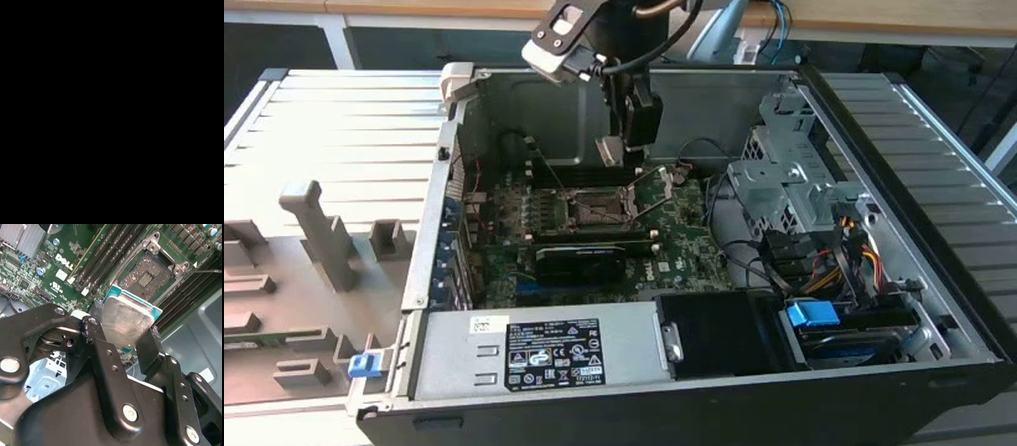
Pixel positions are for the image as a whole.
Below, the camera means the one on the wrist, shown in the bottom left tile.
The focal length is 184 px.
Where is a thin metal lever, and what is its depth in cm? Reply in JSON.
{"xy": [221, 270], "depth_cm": 24.0}
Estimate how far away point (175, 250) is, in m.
0.231
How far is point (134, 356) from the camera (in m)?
0.334
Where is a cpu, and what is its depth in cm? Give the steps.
Location: (126, 319)
Edges: (103, 308), (145, 331)
Span in the image = √((145 − 103)² + (331 − 308)²) = 48 px
Actual span ≈ 3.9 cm
Distance = focal length × actual span / span in the image = 184 × 3.9 / 48 = 15.0 cm
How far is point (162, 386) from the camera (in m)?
0.097
